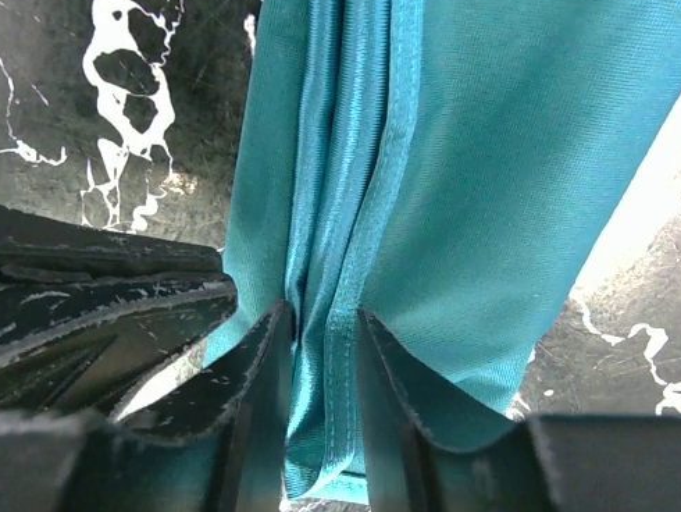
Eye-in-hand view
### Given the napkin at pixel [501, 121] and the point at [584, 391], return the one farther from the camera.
I'd go with the point at [584, 391].

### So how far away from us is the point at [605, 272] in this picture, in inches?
Roughly 5.8 in from the viewpoint.

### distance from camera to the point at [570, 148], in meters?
0.114 m or so.

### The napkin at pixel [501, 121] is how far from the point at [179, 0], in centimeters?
It comes to 8.0 cm.

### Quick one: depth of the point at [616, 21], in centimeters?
Depth: 10.2 cm.

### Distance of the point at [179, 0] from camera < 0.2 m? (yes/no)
Yes

